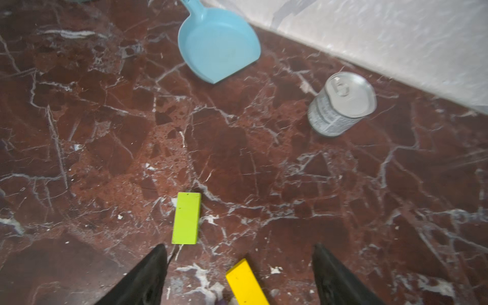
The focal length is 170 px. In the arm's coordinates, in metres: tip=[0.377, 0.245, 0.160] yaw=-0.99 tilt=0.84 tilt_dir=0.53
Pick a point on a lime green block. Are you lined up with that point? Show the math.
Lime green block: at (187, 215)
Where the gripper would land if it went straight down: (234, 235)
Gap right in the image: about -0.062 m
Gap up in the image: about 0.024 m
Image right, in the arm's axes = (cos(yaw), sin(yaw)) = (cos(-0.99), sin(-0.99)) = (0.549, -0.836)
Image up, in the arm's axes = (-sin(yaw), cos(yaw)) = (0.836, 0.549)
Move = gap right * image right + gap up * image up = -0.062 * (0.549, -0.836) + 0.024 * (0.836, 0.549) = (-0.014, 0.065) m
Target = tip + move = (0.377, 0.245) + (-0.014, 0.065) = (0.363, 0.310) m
Distance to move = sqrt((-0.014)^2 + 0.065^2) = 0.066 m
Lined up (within 0.02 m)? 0.066 >= 0.02, so no
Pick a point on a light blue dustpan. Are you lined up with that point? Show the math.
Light blue dustpan: at (219, 46)
Where the gripper would land if it went straight down: (234, 235)
Gap right in the image: about -0.034 m
Gap up in the image: about 0.320 m
Image right, in the arm's axes = (cos(yaw), sin(yaw)) = (cos(-0.99), sin(-0.99)) = (0.549, -0.836)
Image up, in the arm's axes = (-sin(yaw), cos(yaw)) = (0.836, 0.549)
Move = gap right * image right + gap up * image up = -0.034 * (0.549, -0.836) + 0.320 * (0.836, 0.549) = (0.249, 0.204) m
Target = tip + move = (0.377, 0.245) + (0.249, 0.204) = (0.626, 0.449) m
Distance to move = sqrt(0.249^2 + 0.204^2) = 0.322 m
Lined up (within 0.02 m)? 0.322 >= 0.02, so no
